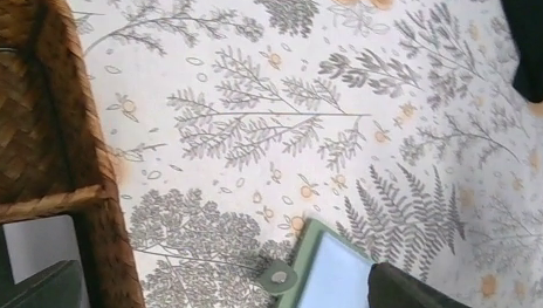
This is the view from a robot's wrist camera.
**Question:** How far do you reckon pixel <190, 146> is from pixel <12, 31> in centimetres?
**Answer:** Roughly 11.9 cm in a straight line.

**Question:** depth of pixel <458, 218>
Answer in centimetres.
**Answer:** That's 44.4 cm.

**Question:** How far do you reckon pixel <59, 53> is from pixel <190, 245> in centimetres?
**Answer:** approx 13.4 cm

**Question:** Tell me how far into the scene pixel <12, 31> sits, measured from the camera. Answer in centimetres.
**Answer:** 25.5 cm or so.

